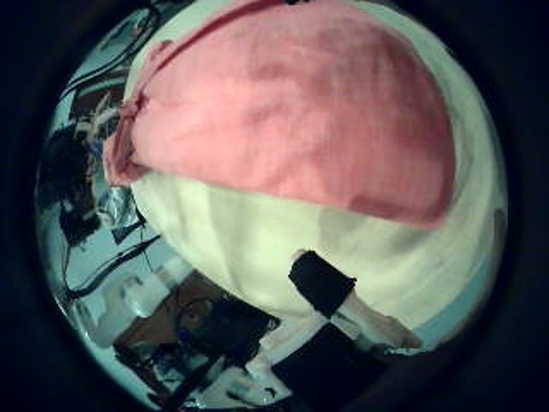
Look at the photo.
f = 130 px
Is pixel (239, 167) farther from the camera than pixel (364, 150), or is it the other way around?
pixel (239, 167)

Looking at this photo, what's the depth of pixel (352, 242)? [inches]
4.4 inches

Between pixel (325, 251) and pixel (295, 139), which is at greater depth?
pixel (325, 251)

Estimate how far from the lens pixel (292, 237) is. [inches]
5.5 inches

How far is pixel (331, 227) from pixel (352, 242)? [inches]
1.1 inches

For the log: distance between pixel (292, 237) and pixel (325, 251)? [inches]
1.5 inches

